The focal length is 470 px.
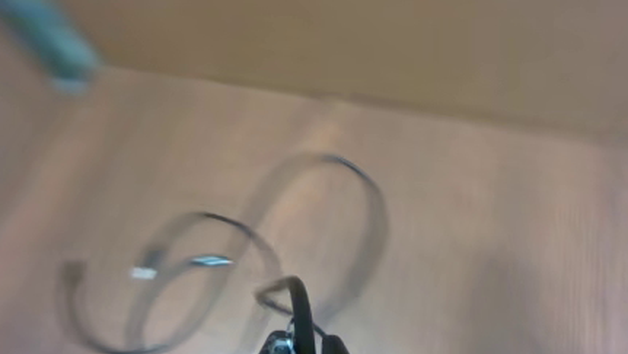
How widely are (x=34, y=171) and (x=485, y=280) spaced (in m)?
0.626

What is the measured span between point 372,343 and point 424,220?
154 mm

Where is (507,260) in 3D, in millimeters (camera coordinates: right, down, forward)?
(215, 92, 521)

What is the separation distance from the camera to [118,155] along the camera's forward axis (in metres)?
0.676

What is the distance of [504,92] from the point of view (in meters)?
0.536

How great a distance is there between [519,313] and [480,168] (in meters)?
0.177

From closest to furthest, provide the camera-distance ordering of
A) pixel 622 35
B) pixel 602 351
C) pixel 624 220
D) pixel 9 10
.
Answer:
pixel 622 35 < pixel 602 351 < pixel 624 220 < pixel 9 10

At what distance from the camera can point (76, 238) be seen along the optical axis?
62.2cm

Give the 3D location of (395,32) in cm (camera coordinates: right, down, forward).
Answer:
(8.7, -15.4, 50.6)

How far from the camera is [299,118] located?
65.4 centimetres

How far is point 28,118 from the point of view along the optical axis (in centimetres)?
65.3

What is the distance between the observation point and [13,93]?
2.050ft

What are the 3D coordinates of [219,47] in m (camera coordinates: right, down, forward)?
(-0.125, -0.171, 0.626)

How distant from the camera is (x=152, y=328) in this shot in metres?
0.550

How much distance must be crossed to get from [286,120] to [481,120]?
0.845 feet

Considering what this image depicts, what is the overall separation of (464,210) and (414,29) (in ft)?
0.705

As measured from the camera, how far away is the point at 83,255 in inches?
23.98

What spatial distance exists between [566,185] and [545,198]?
0.030 meters

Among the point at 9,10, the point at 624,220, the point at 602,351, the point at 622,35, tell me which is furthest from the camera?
the point at 9,10

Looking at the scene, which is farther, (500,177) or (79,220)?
(79,220)

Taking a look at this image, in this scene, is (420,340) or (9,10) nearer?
(420,340)

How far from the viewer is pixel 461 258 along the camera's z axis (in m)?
0.530

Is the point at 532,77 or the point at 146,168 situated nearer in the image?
the point at 532,77
